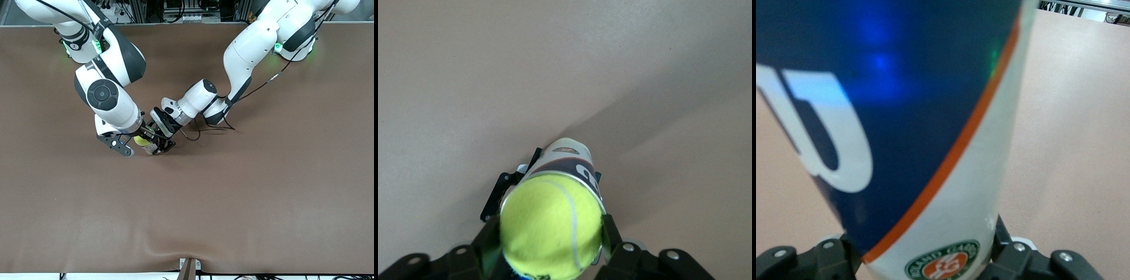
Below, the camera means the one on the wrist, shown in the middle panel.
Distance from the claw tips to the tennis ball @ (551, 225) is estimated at 1.4 inches.
